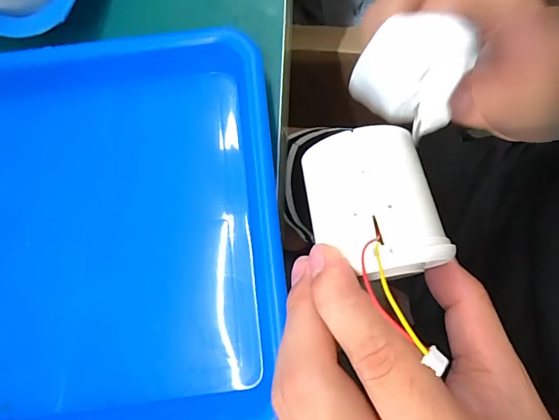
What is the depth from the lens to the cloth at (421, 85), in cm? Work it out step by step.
Opposite edges: (455, 15), (385, 121)
Actual size across the line of sight ~ 5.2 cm
Size in the image = sqrt((455 - 385)**2 + (121 - 15)**2) = 127 px
Focal length ~ 400 px
Depth = focal length * actual size / size in the image = 400 * 5.2 / 127 = 16.4 cm
